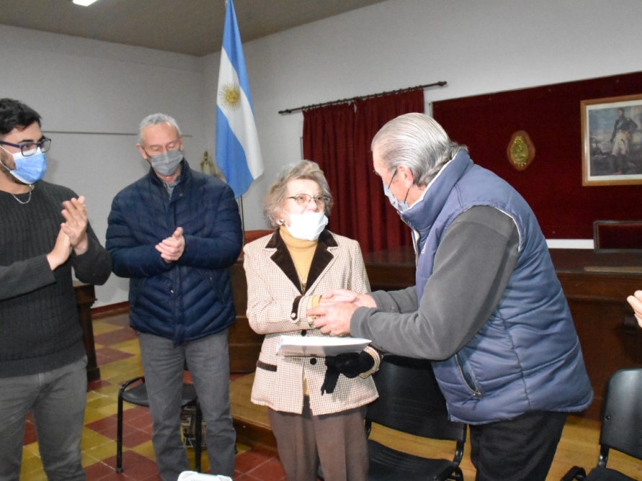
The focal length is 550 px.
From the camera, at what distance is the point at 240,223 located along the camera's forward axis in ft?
8.37

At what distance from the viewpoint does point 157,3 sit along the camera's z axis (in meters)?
5.73

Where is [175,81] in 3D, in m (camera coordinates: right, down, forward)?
(-2.09, -2.28, 7.87)

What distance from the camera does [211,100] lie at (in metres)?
8.21

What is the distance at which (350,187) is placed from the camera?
21.8 ft

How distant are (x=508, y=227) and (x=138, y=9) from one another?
5.78 m

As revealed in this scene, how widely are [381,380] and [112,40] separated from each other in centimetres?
650

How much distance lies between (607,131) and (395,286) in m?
2.80

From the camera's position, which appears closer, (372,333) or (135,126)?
(372,333)

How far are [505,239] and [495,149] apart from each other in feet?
15.1

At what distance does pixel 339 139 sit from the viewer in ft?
21.6

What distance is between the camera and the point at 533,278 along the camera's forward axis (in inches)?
52.3

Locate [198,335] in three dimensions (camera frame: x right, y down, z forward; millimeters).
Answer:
(-517, 403, 2311)

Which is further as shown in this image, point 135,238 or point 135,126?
point 135,126

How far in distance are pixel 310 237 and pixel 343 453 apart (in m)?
0.77

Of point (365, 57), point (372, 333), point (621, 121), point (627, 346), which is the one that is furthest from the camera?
point (365, 57)

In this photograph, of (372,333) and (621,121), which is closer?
(372,333)

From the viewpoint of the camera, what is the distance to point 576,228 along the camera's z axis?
516 cm

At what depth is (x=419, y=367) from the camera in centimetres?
208

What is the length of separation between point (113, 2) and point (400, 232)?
12.7ft

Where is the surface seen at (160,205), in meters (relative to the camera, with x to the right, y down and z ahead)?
(-0.70, -0.15, 2.39)

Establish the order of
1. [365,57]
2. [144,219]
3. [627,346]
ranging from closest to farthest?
[144,219], [627,346], [365,57]

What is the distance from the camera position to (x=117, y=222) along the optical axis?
242 centimetres
